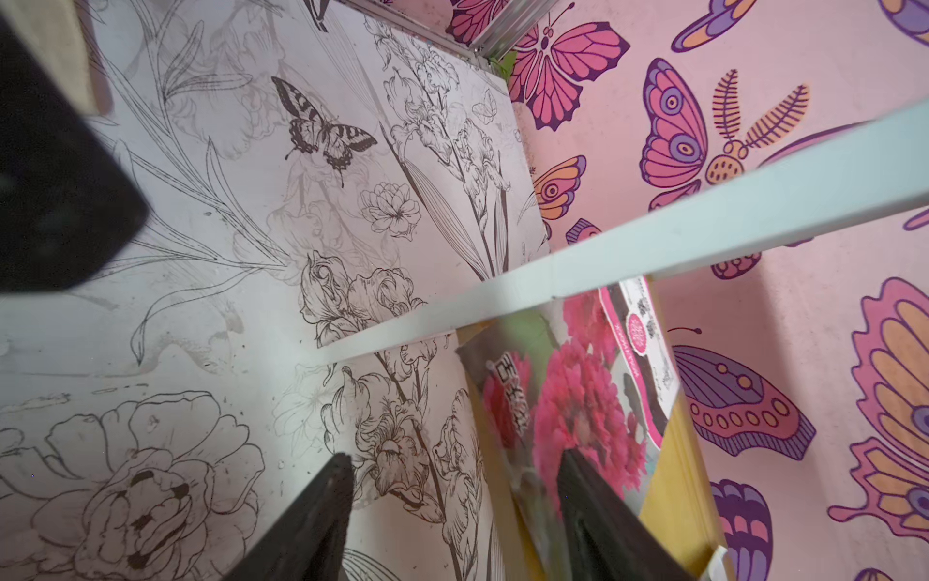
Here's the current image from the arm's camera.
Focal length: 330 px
Compared with the fingertips, the white frame bar at pixel 830,198 sits off to the side by 5.8 cm right.
The white frame bar at pixel 830,198 lies at roughly 5.1 cm from the camera.
In the tool frame, the up-or-down offset from the tool line to the white frame bar at pixel 830,198 is 7.6 cm up.
